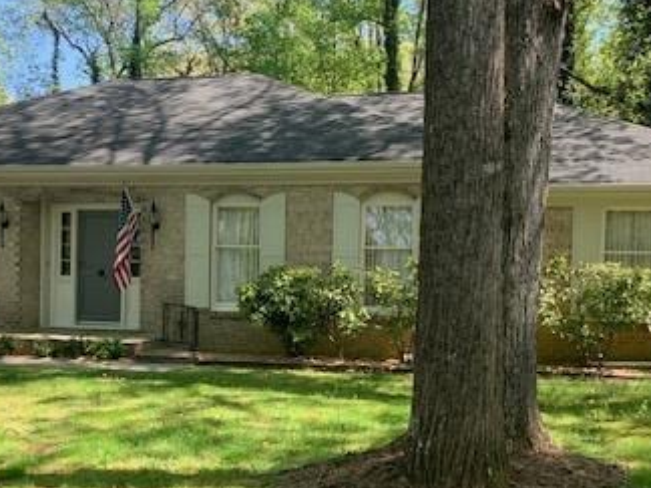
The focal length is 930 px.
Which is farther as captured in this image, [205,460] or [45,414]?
[45,414]

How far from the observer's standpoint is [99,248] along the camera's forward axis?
14.7 meters

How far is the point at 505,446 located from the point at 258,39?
2553 cm

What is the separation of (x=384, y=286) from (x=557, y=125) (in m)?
4.55

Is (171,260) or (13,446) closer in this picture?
(13,446)

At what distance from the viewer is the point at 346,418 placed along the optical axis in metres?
8.38

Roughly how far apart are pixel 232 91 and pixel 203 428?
397 inches

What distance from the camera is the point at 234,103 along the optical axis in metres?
16.4

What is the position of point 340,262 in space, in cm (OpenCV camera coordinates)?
(21, 27, 1340)

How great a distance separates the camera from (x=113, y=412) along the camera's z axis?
28.7 feet

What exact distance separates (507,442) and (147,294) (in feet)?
30.4

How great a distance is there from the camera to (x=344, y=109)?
15.6 m

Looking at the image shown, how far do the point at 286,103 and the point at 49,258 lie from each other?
15.8 ft

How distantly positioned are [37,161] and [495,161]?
1038 centimetres

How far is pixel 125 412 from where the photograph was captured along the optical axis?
8.73 meters

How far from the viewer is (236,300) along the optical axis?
13.9 m

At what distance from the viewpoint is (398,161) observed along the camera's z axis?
12.9 m

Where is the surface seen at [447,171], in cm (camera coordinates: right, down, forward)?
(65, -38, 506)

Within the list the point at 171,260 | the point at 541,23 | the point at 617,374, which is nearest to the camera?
the point at 541,23

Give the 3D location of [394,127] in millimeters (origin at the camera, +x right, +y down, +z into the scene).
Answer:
(1040, -1761, 14373)

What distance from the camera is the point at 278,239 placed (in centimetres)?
1365

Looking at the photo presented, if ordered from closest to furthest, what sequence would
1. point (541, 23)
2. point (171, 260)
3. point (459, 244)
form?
point (459, 244)
point (541, 23)
point (171, 260)

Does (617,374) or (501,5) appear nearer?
(501,5)
